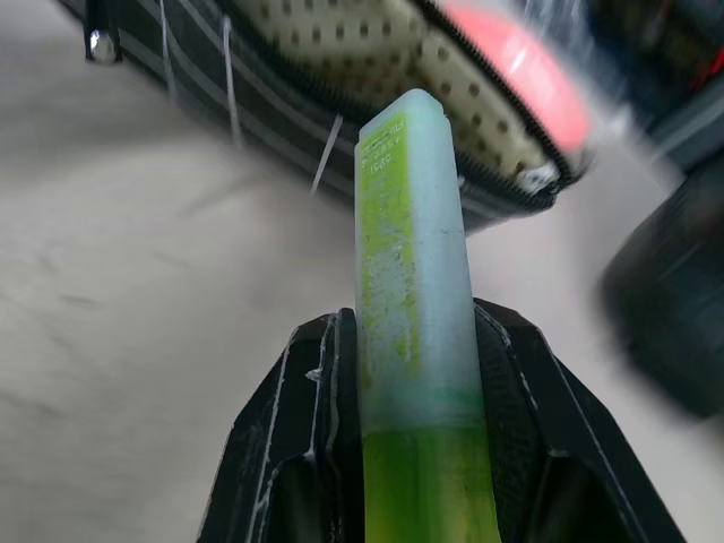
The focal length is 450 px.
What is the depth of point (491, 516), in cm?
6.7
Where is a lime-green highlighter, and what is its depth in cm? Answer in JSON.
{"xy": [428, 485], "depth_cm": 6.7}
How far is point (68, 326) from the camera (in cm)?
15.7
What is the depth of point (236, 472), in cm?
5.7
